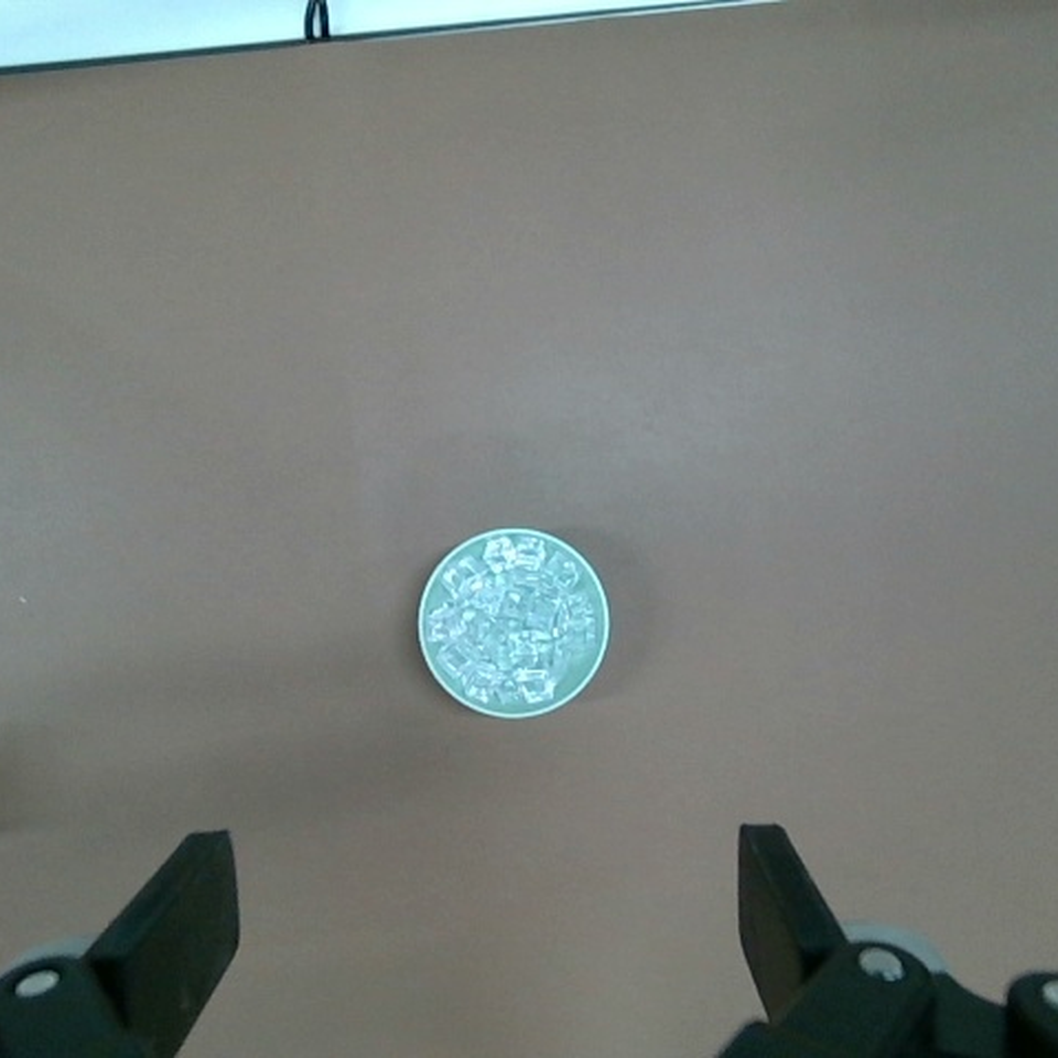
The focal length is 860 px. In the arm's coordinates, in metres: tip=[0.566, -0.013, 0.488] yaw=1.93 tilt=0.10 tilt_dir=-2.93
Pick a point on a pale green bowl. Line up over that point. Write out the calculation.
Pale green bowl: pixel (435, 596)
Going straight down, the gripper lands at: (515, 604)
Gap right in the image: about -0.058 m
Gap up in the image: about 0.009 m
Image right, in the arm's axes = (cos(yaw), sin(yaw)) = (cos(1.93), sin(1.93)) = (-0.352, 0.936)
Image up, in the arm's axes = (-sin(yaw), cos(yaw)) = (-0.936, -0.352)
Move = gap right * image right + gap up * image up = -0.058 * (-0.352, 0.936) + 0.009 * (-0.936, -0.352) = (0.012, -0.057) m
New position = tip + move = (0.566, -0.013) + (0.012, -0.057) = (0.578, -0.070) m
Distance to move = sqrt(0.012^2 + (-0.057)^2) = 0.058 m
Lined up before moving (within 0.02 m)? 0.058 >= 0.02, so no
